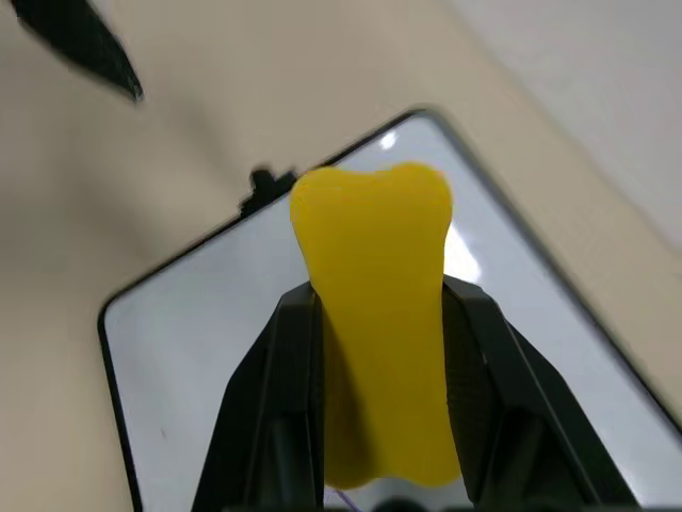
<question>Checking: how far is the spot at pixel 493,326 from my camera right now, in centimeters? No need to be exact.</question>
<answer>7 centimeters</answer>
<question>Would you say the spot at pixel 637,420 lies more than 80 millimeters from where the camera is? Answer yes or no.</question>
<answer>yes</answer>
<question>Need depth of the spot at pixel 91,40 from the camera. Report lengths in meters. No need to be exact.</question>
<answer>0.14 meters</answer>
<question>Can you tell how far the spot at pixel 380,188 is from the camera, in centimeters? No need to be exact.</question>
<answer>9 centimeters</answer>
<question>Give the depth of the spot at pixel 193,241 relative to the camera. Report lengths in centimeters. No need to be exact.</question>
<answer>22 centimeters</answer>
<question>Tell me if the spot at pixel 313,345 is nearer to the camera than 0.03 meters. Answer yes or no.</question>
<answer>no</answer>
